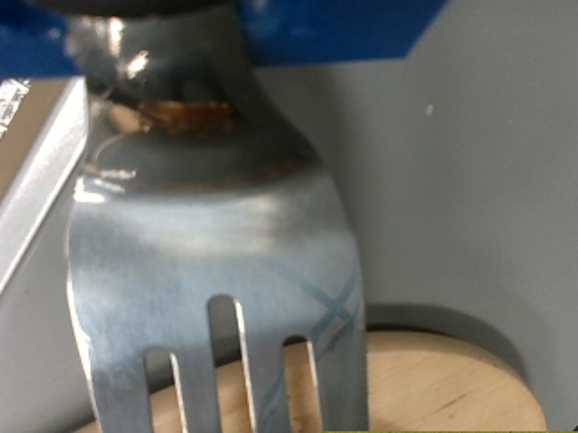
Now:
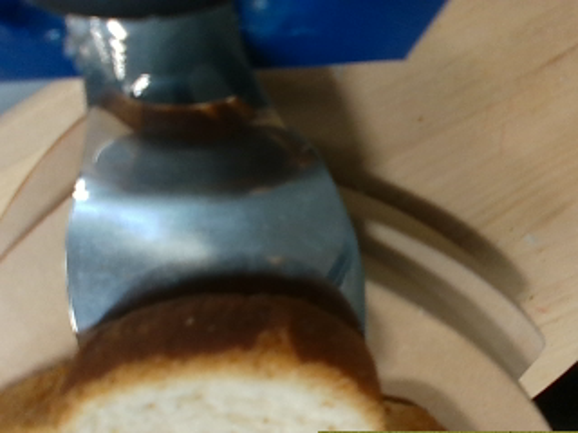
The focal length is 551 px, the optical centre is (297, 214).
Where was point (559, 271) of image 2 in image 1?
out of view
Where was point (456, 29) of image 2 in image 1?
[380, 393]
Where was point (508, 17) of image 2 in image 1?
[415, 384]
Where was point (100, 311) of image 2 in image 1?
moved
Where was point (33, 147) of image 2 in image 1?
out of view
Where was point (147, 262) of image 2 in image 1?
moved
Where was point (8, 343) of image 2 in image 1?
out of view
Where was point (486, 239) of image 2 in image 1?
out of view
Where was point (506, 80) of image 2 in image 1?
[415, 418]
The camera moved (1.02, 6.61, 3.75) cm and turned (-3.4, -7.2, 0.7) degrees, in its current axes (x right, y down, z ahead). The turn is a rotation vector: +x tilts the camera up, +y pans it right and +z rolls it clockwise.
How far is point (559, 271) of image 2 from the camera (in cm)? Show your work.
In image 1: out of view, so can't triangulate
Depth ≈ 11.9 cm
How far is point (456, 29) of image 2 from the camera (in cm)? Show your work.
In image 1: (380, 393)
Lens distortion: small
Corrected for the turn = (380, 393) rotated by (3.4, 7.2, -0.7) degrees = (452, 360)
Shift in y = 360 − 29 = 331 px
Pixels from centre = 360 − 214 = 146 px
Depth = (focal length × move down − pixels from centre × move ahead) ÷ shift = (551 × 6.61 − 146 × 3.75) ÷ 331 = (3642.11 − 547.5) ÷ 331 = 3094.61 ÷ 331 = 9.3 cm
